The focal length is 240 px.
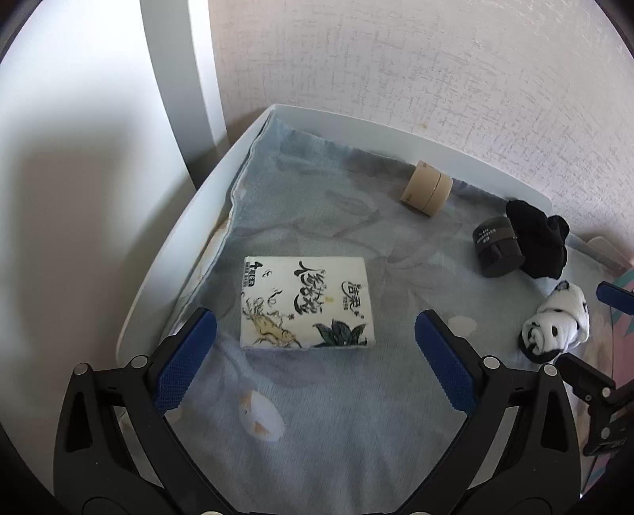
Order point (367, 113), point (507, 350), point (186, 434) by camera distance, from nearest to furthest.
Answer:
point (186, 434), point (507, 350), point (367, 113)

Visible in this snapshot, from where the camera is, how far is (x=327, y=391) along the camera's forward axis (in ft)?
0.335

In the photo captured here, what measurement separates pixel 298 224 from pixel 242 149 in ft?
0.231

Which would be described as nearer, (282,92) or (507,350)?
(507,350)

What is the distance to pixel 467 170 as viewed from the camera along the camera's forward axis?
0.555 ft

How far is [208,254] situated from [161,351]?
0.070 m

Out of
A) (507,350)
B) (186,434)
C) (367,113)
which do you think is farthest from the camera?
(367,113)

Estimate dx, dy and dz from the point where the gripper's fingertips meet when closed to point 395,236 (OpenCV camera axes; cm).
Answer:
(4.8, -4.2, 1.9)

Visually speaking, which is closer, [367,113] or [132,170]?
[132,170]

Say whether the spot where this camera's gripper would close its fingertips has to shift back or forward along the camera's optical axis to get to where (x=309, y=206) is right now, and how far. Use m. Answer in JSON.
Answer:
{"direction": "forward", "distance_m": 0.026}

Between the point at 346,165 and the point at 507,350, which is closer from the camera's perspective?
the point at 507,350

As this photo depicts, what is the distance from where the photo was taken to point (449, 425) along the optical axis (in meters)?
0.091

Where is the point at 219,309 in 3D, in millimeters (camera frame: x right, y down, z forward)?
(-53, 33, 120)

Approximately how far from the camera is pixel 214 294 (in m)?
0.124

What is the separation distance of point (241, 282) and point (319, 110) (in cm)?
14.7

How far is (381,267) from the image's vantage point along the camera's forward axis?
13.8cm

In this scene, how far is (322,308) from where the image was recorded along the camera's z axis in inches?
4.62

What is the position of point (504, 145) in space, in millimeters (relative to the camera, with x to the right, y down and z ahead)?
(149, -82, 142)

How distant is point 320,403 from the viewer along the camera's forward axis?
9.9cm

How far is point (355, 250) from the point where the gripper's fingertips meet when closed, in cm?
4.1

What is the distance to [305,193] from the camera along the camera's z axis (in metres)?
0.163

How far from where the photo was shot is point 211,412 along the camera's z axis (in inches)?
3.58

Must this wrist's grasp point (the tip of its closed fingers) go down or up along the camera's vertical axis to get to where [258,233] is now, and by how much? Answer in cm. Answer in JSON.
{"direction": "up", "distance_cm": 4.3}

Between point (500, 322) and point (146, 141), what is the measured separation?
0.260m

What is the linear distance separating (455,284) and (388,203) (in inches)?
2.78

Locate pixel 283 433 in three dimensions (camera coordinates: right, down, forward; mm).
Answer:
(-17, 87, 89)

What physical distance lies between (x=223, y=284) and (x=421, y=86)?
187mm
